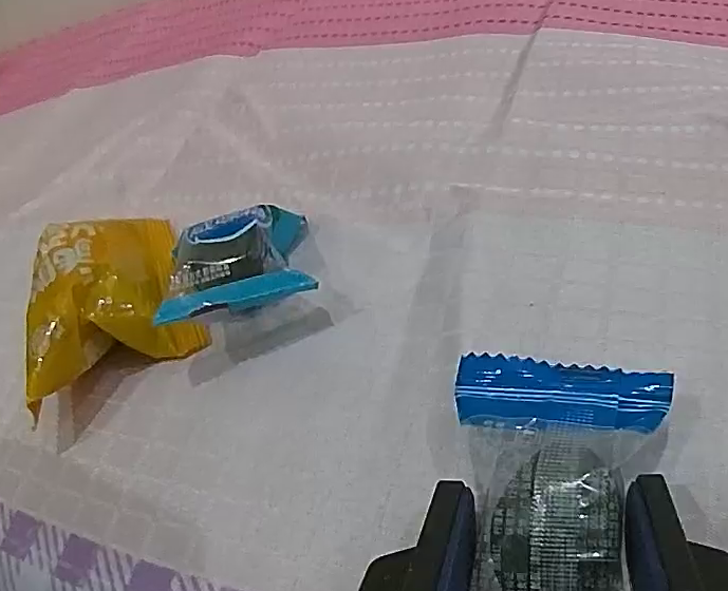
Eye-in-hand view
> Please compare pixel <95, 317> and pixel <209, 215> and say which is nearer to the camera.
Pixel <95, 317>.
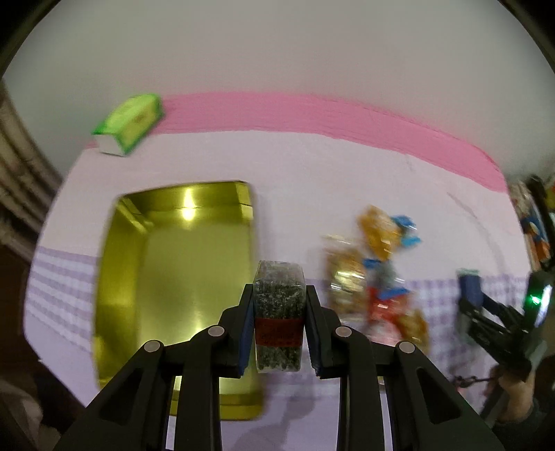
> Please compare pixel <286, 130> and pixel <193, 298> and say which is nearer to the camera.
Pixel <193, 298>.
